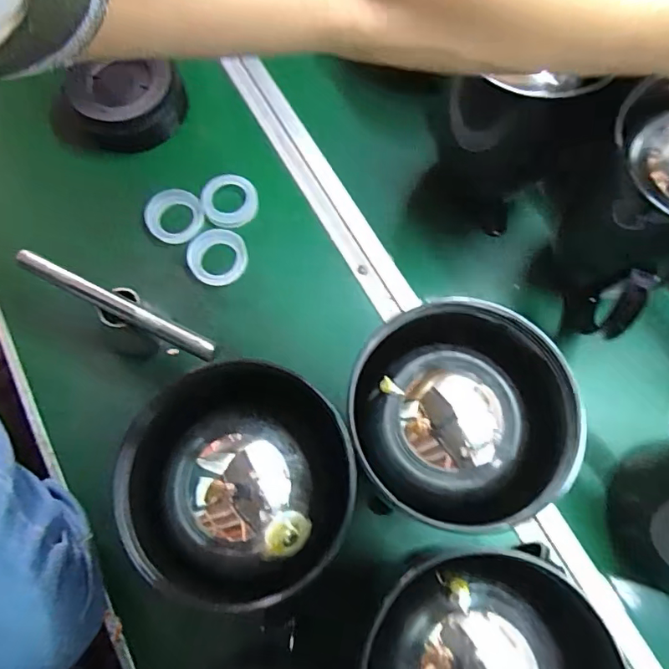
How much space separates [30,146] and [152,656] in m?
0.856

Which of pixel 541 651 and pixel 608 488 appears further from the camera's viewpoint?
pixel 608 488

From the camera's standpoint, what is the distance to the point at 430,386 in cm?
31.6

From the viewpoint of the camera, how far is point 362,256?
51.6 cm

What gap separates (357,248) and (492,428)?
0.852 feet

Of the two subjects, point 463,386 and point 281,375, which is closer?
point 281,375

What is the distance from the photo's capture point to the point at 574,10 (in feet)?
0.746

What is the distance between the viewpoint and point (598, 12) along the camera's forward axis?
0.227m

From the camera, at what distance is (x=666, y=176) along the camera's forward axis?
0.367 meters

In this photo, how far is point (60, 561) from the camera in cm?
34.4

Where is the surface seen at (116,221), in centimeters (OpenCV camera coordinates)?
(-41.5, -21.6, 95.9)

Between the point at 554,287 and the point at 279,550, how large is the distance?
0.379 meters

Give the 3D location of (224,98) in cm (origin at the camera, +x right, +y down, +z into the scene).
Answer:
(-16.5, -35.4, 75.5)

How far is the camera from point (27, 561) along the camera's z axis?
0.327 meters

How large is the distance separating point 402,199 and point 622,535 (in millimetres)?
396

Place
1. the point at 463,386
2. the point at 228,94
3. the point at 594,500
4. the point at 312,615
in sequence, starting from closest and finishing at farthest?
1. the point at 463,386
2. the point at 312,615
3. the point at 594,500
4. the point at 228,94

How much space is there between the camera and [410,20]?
243 mm

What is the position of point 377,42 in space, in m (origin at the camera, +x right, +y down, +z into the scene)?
(0.021, -0.145, 0.250)

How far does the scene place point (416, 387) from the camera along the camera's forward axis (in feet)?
1.040

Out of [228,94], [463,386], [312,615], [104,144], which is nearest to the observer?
[463,386]

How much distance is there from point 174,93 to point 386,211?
264 mm

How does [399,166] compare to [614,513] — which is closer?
[614,513]

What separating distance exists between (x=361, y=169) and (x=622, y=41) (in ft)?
1.173
